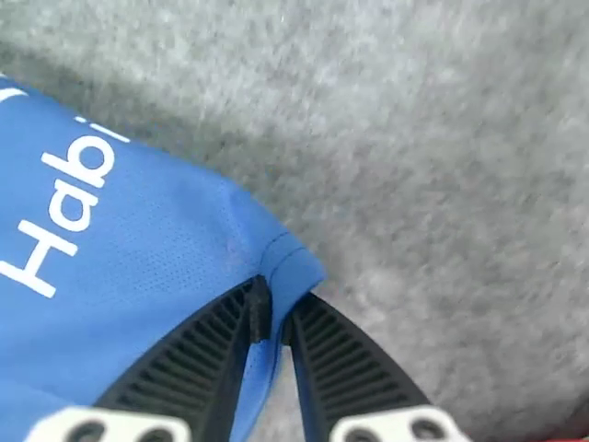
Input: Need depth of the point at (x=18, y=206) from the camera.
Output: Estimated at 137mm.
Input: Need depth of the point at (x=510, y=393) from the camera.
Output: Estimated at 188mm.
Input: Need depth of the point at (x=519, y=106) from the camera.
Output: Estimated at 162mm.
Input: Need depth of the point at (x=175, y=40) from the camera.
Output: Estimated at 148mm.
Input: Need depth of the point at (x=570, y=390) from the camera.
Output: Estimated at 191mm.
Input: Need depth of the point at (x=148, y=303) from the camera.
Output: Estimated at 147mm.
